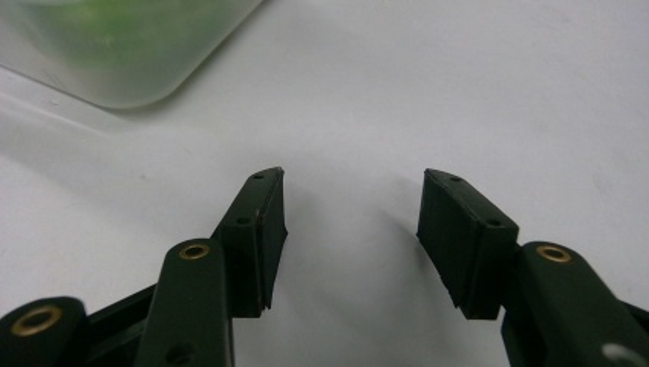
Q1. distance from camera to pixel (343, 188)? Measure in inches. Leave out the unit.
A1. 4.7

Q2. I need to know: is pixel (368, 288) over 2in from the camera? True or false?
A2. True

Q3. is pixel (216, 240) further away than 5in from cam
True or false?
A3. False

